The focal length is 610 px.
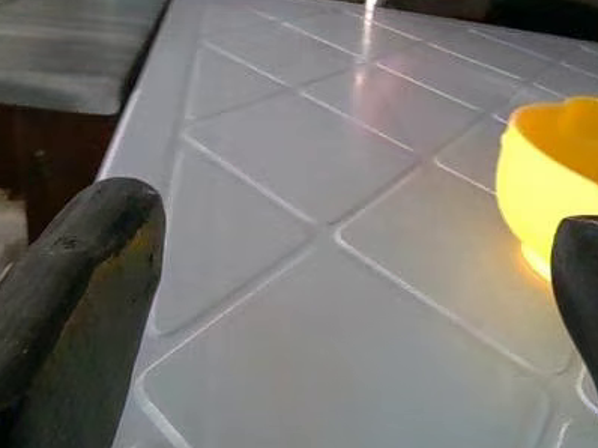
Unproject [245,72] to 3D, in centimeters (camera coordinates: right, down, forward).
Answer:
(-3.7, -10.4, 41.1)

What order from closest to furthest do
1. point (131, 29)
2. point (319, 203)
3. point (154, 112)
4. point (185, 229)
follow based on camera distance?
point (185, 229) < point (319, 203) < point (154, 112) < point (131, 29)

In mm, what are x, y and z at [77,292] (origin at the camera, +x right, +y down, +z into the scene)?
(-24, 7, 68)

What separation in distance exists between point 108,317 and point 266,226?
0.181 m

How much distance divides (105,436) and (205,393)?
0.331 feet

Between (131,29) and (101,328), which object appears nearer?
(101,328)

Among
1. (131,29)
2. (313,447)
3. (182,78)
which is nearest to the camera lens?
(313,447)

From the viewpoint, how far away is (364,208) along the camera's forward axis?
0.282m

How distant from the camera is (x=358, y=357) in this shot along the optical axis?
201mm

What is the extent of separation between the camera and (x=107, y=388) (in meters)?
0.078

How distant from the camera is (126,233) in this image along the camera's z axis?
8.3 cm

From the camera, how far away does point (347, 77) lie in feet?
1.438

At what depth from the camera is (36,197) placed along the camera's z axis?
1.356 ft

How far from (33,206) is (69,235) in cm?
37.4

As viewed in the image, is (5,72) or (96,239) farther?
(5,72)

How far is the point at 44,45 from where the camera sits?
1.274 feet

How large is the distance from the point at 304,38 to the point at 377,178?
243 millimetres

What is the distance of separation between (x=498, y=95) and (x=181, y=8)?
27.9 centimetres

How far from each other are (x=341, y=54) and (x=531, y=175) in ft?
0.934

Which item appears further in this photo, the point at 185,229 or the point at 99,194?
the point at 185,229

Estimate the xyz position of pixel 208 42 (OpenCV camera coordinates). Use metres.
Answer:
(-0.069, -0.137, 0.453)

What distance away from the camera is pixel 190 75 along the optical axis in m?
0.389

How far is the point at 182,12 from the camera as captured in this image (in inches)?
20.21
